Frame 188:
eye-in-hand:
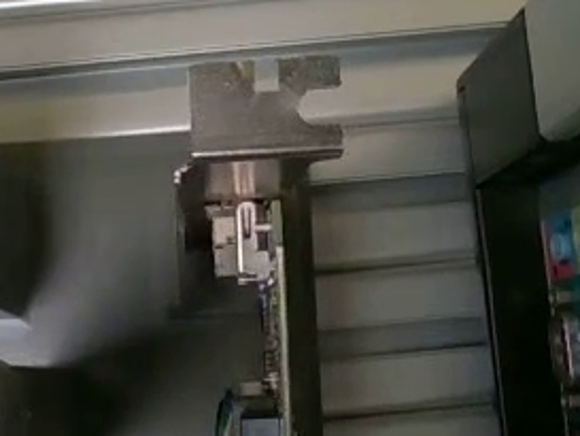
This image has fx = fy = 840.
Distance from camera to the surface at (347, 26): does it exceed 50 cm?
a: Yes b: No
b
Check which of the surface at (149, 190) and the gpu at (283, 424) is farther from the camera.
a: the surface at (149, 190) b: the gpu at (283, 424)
a
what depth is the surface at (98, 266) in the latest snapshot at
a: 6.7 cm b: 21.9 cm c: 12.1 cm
b
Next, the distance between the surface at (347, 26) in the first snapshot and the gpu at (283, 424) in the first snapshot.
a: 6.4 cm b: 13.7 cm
b
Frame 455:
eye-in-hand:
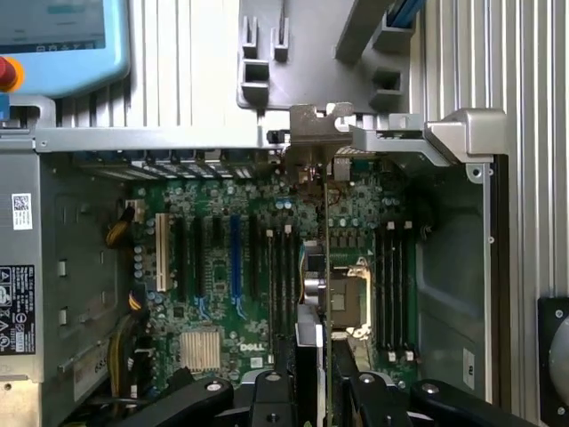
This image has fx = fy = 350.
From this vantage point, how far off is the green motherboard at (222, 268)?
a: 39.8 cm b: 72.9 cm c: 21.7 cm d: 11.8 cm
a
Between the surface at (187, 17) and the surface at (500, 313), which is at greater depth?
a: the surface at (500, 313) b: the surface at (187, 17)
b
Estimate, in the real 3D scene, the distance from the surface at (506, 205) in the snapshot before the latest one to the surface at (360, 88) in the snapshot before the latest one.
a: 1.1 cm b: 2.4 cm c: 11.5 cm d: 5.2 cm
d
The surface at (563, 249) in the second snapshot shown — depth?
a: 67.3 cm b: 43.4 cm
b
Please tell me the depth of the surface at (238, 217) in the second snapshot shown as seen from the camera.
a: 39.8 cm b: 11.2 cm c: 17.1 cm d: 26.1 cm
a
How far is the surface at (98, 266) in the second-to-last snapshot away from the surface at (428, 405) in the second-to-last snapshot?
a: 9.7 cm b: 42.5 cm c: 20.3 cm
a
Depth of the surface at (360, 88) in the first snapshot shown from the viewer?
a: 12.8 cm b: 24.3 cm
b
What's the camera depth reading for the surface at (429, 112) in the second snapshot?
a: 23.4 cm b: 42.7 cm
b
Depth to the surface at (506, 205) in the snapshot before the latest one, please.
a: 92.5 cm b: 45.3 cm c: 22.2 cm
c
